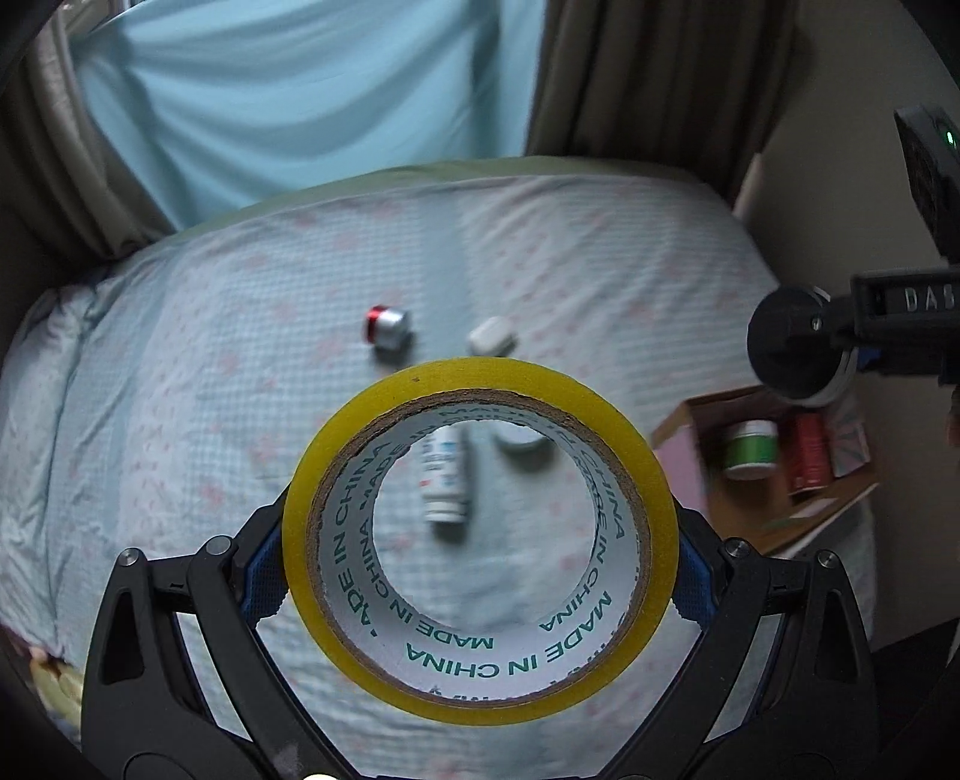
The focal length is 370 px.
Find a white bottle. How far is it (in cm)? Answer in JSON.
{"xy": [441, 448], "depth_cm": 36.0}
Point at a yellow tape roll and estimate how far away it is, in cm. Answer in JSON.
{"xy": [435, 670], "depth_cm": 7.9}
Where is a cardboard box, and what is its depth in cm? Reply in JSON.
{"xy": [761, 513], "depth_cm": 33.4}
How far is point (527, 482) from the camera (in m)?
0.383
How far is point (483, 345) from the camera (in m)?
0.446
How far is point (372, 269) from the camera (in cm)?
52.8
